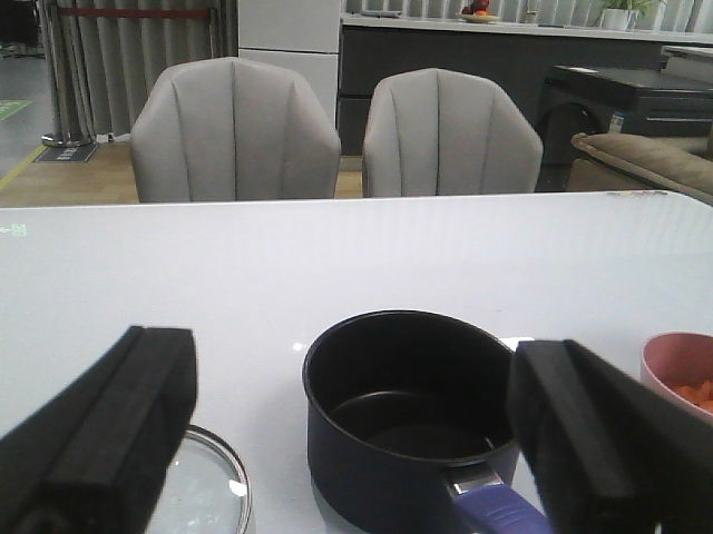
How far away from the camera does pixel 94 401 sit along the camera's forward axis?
8.2 cm

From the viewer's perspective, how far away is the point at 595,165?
1809 mm

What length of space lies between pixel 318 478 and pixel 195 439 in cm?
11.0

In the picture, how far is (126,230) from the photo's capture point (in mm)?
787

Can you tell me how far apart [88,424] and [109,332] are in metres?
0.54

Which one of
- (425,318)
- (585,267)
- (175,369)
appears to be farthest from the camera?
(585,267)

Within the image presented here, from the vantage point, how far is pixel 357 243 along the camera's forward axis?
0.80m

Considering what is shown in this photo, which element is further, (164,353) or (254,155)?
(254,155)

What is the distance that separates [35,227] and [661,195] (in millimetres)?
1096

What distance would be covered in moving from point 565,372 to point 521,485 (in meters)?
0.37

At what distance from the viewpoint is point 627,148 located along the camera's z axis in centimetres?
171.9

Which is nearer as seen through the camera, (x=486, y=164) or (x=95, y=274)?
(x=95, y=274)

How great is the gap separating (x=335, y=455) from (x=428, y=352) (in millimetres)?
143

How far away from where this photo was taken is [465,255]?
2.573 ft

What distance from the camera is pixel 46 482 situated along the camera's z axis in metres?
0.07

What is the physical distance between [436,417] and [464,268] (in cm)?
31.0

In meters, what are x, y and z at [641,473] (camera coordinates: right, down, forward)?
(0.039, 0.032, 0.075)

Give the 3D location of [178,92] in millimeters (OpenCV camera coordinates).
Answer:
(-411, -344, 1263)

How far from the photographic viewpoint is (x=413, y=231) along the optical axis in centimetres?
85.0

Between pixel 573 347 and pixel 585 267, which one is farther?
pixel 585 267

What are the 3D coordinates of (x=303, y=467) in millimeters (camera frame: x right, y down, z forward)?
(-42, 174, 423)

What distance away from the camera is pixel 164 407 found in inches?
3.48

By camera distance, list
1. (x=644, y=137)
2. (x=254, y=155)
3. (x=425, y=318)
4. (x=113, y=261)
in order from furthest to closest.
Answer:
(x=644, y=137) > (x=254, y=155) > (x=113, y=261) > (x=425, y=318)
